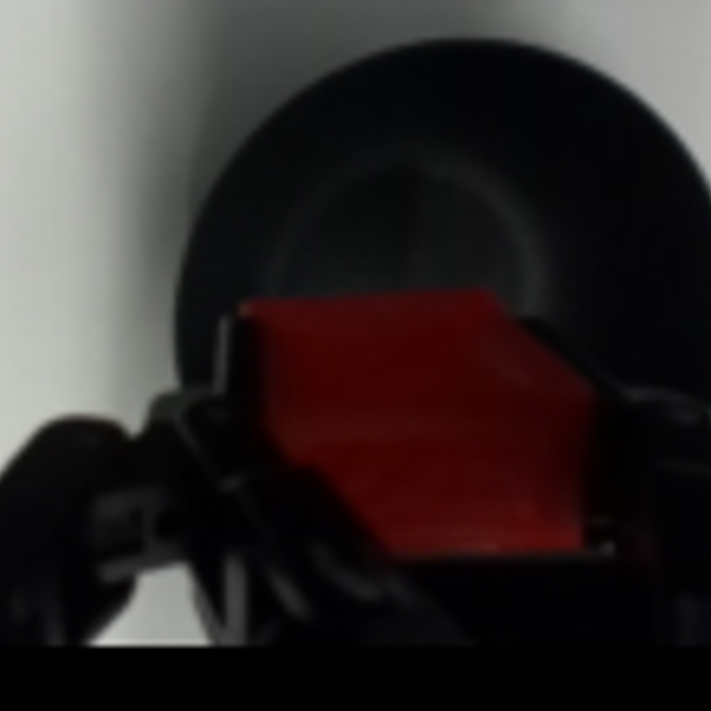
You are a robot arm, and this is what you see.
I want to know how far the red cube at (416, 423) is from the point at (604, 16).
My estimate is 23.2 centimeters.

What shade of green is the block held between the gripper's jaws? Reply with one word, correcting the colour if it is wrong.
Red

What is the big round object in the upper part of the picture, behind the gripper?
It looks like a dark bowl or round dish.

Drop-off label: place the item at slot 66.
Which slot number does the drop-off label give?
The drop-off label gives slot 66.

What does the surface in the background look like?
It is a plain, pale whitish-grey surface with a soft shadow on it.

